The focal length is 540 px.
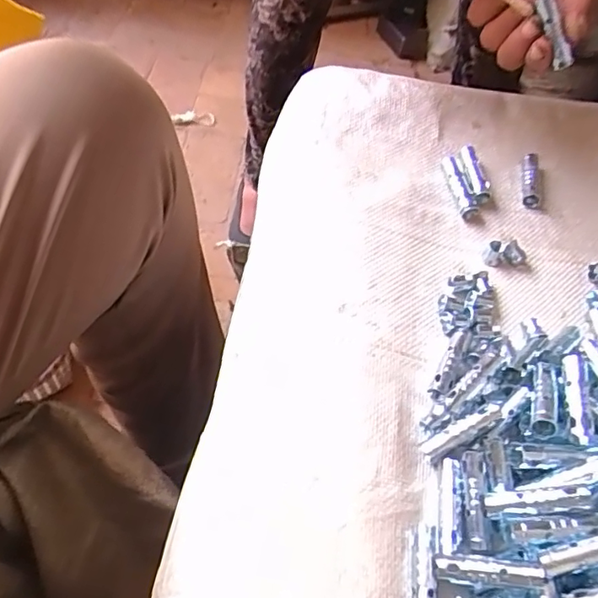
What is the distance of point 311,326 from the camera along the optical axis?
287 mm

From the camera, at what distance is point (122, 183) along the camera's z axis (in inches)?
14.18

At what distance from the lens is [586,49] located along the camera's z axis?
3.864 feet

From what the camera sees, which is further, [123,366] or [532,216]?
[123,366]

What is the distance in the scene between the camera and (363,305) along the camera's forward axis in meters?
0.288

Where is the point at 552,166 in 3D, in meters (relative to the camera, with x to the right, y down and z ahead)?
(0.173, -0.090, 0.371)

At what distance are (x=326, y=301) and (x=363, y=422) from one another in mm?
67

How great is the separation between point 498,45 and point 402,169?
0.326 ft

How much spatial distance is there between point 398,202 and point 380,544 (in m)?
0.194

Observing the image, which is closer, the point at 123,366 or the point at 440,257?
the point at 440,257

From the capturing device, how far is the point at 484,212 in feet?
1.132

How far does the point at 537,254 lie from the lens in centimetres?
33.1

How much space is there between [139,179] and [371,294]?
0.181 metres

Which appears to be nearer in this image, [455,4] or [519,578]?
[519,578]

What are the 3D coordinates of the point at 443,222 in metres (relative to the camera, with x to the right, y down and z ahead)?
(0.090, -0.048, 0.338)

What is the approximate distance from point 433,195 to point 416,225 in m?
0.030

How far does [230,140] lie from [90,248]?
0.724m

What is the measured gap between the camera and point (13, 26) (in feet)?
1.769

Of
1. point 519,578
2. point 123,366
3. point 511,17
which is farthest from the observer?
point 123,366

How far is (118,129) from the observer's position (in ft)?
1.140

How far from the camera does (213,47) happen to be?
1.179m

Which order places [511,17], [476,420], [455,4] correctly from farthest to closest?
[455,4] → [511,17] → [476,420]

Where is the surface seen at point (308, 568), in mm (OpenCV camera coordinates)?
(4, 111, 226)
